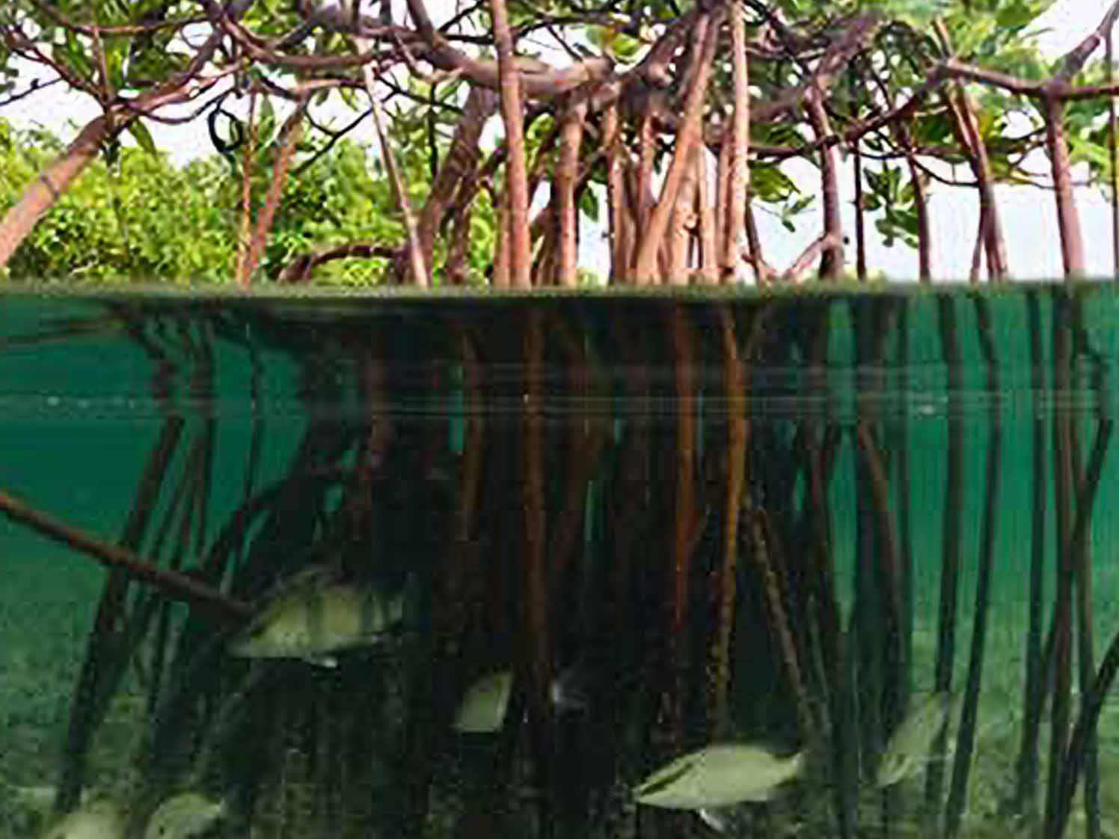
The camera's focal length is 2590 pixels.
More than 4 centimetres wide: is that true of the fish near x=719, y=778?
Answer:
yep
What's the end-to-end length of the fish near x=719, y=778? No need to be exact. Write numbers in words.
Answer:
twenty-one centimetres
